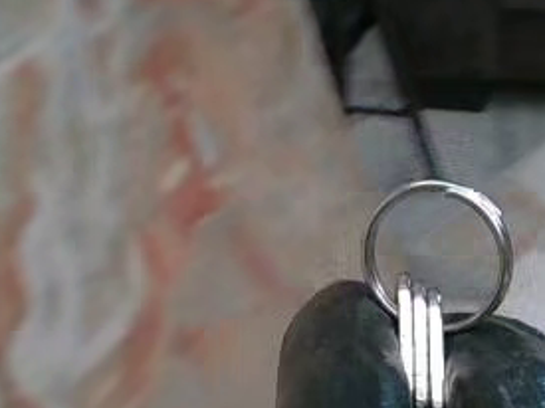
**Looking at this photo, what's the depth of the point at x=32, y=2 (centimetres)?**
30.0 cm.

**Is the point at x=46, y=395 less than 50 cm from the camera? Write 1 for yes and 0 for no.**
1

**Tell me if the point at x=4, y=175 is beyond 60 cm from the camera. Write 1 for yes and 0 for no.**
0

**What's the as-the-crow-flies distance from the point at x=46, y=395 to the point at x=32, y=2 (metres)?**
0.143 m.

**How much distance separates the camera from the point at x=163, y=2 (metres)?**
0.374 m.

